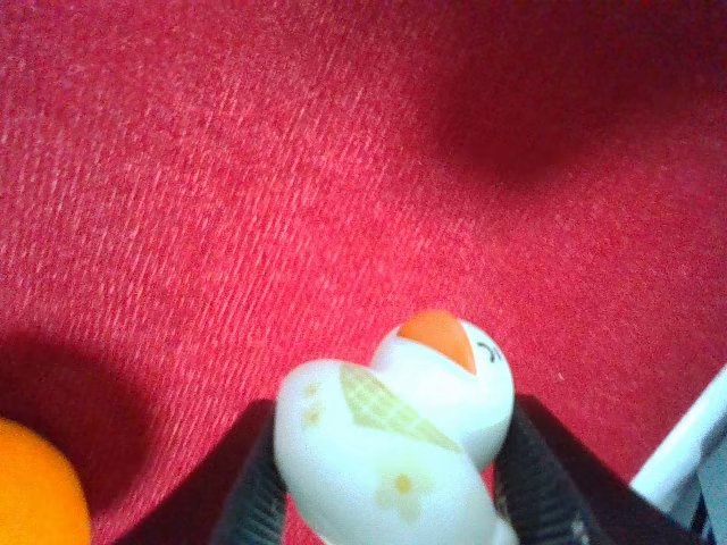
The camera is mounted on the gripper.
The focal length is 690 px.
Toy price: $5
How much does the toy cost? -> The toy costs $5.
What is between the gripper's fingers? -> A white figure with an orange patch
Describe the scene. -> A close-up view shows a gripper with dark fingers holding a small white figure that has an orange patch and pale flower-like markings. Behind it is a bright red, fabric-like surface. A rounded orange object sits at the lower left, and a white edge is visible at the lower right.
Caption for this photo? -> Gripper holding a small white figure
What's the depth of the point at pixel (392, 438) in this frame? -> The camera is 0.093 metres from the point at pixel (392, 438).
between pixel (247, 422) and pixel (316, 290) which is further from camera -> Pixel (316, 290) sits farther back.
How far away does pixel (118, 191) sit from the point where this was shot? -> 0.192 metres.
